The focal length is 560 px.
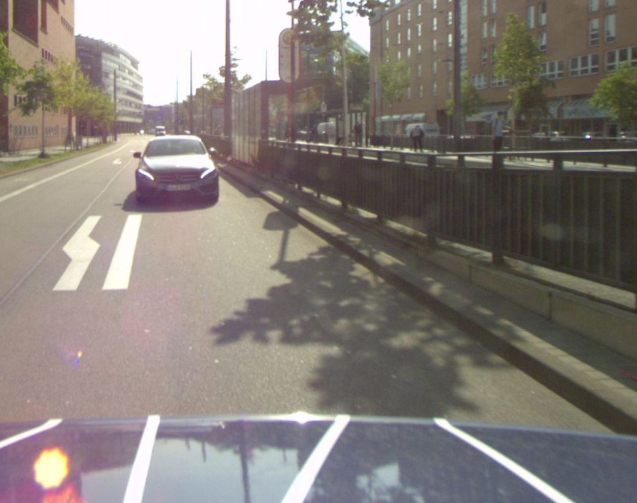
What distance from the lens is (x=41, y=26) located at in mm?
37635

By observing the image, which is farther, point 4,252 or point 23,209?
point 23,209

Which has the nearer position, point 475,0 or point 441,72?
point 475,0

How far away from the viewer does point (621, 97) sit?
3899 centimetres

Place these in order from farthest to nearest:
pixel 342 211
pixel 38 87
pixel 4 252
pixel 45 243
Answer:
pixel 38 87 → pixel 342 211 → pixel 45 243 → pixel 4 252

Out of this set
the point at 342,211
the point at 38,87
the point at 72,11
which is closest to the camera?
the point at 342,211

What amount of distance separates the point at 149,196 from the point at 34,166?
1502cm

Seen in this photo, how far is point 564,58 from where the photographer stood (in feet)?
178

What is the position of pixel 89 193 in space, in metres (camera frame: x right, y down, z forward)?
(-6.15, -1.39, 14.22)

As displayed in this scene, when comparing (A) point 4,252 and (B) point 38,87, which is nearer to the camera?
(A) point 4,252

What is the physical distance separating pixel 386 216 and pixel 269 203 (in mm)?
4459

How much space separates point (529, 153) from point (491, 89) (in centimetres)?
4289

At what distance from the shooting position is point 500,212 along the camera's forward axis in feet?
17.2

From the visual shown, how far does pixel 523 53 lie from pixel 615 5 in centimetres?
3097

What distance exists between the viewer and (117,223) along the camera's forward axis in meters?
9.77

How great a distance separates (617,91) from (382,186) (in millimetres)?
37245

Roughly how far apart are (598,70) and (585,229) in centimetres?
5660

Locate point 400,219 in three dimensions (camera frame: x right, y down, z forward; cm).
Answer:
(85, -40, 712)

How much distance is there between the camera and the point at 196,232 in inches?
352

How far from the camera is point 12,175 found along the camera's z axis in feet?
63.1

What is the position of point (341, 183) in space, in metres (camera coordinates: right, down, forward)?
(0.28, -1.06, 9.09)

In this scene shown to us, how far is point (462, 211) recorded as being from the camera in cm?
584

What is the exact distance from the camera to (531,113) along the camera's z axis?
4972 cm
